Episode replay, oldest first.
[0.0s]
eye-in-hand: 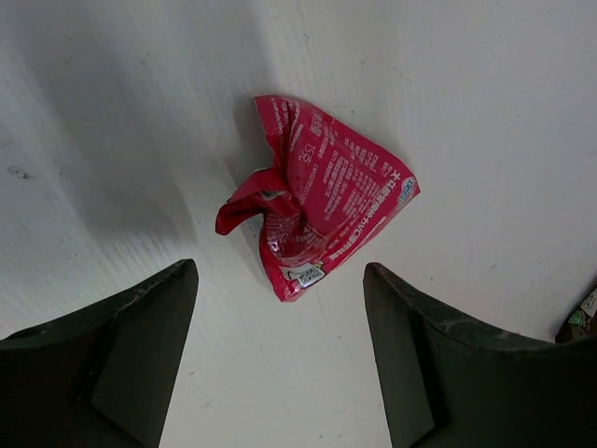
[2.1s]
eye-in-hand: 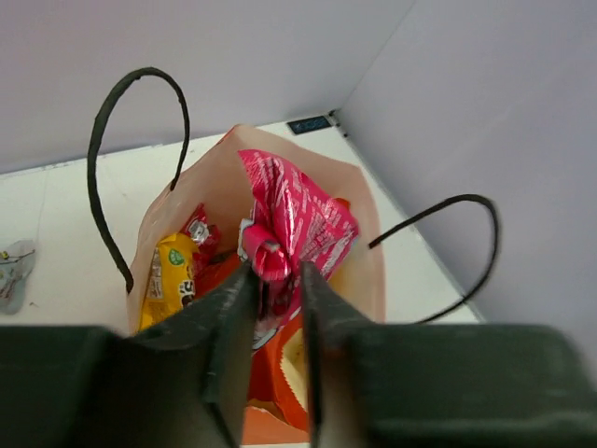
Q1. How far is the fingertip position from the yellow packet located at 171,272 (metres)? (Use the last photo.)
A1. Approximately 0.164 metres.

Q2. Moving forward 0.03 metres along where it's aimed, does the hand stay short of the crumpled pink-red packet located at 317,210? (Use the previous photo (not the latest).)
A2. No.

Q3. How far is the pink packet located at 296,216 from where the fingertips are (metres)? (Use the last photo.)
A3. Approximately 0.023 metres.

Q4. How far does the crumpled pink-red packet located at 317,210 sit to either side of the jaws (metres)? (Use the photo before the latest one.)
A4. Right: 0.015 metres.

